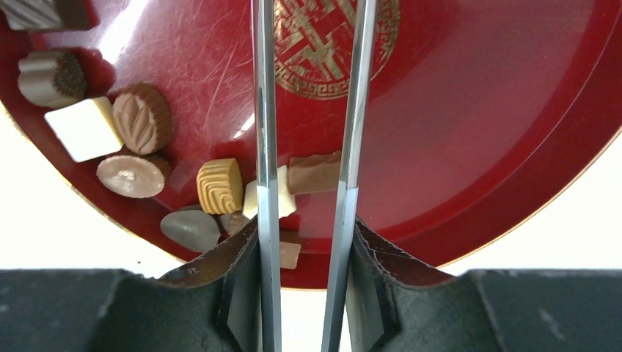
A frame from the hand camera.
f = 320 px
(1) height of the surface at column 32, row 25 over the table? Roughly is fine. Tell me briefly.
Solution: Its height is 2 cm.
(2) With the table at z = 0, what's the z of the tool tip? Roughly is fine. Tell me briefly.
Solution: I'd estimate 5 cm.
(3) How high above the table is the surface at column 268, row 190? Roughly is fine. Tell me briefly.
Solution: It's 9 cm up.
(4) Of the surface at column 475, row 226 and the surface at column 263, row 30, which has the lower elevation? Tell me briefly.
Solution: The surface at column 475, row 226 is lower.
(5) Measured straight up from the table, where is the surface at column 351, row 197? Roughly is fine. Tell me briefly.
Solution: It's 9 cm up.
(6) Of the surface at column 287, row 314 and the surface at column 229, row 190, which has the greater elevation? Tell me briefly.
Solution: It's the surface at column 229, row 190.
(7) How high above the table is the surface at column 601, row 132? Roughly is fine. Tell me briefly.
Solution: Its height is 3 cm.
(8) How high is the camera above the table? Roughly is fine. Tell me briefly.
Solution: The camera is at 17 cm.
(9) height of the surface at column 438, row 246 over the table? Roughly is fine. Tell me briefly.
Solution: It's 2 cm up.
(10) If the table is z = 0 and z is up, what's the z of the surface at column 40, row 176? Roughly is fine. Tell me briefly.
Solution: It's 0 cm up.
